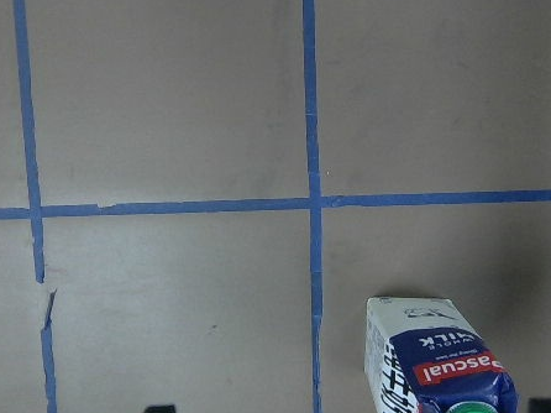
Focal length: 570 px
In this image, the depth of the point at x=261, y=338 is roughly 52.1 centimeters.
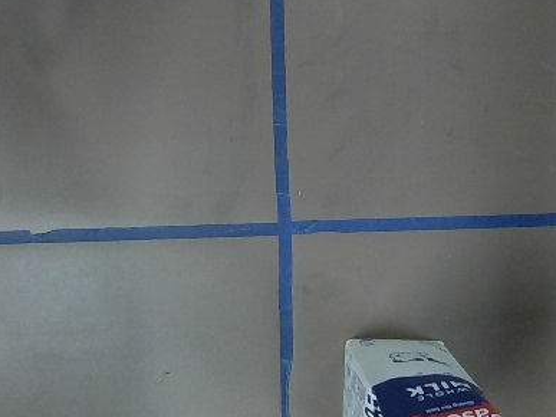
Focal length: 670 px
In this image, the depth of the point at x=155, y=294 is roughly 50.4 centimeters.
